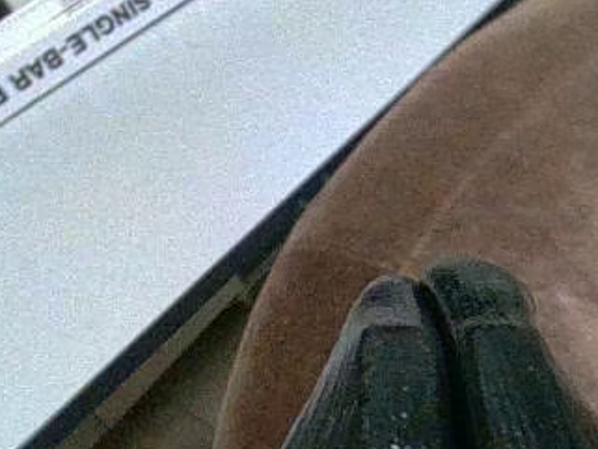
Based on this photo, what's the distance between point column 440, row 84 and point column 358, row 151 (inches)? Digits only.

2.6

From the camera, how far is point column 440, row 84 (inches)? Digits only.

18.6

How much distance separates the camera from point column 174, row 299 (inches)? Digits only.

17.7

